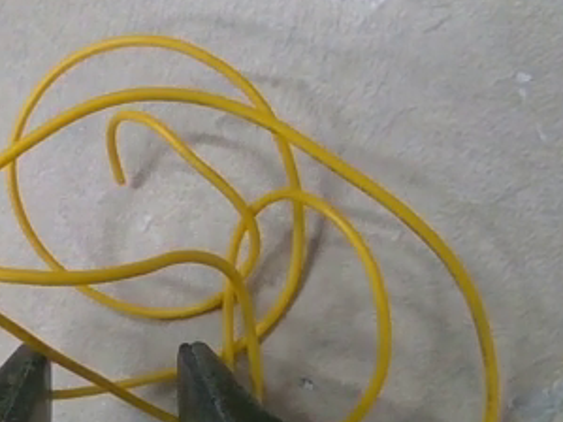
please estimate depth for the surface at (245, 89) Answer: 15.6 centimeters
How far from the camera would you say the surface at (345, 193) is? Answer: 14.8 centimeters
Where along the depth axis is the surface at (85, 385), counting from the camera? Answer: 16.3 centimeters
